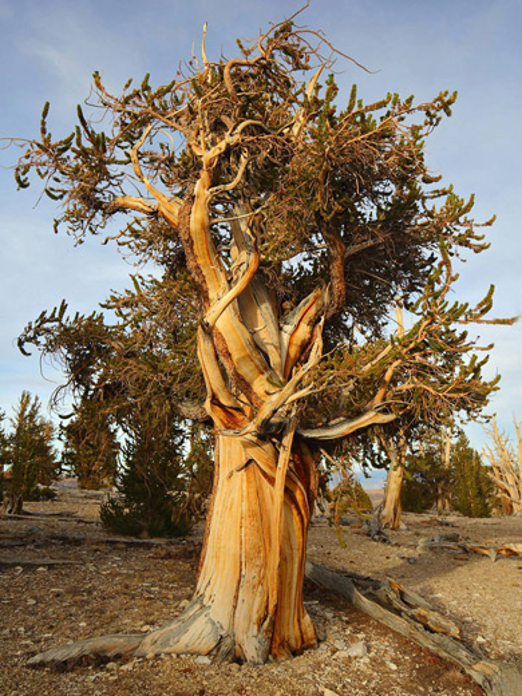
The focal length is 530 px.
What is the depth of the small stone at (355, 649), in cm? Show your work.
Edges: (346, 651), (368, 651)
True size ≈ 23.3 cm
Size in pixels = 368 − 346 = 22 px
Distance from the camera = focal length × true size ÷ size in pixels = 530 × 23.3 ÷ 22 = 561.3 cm
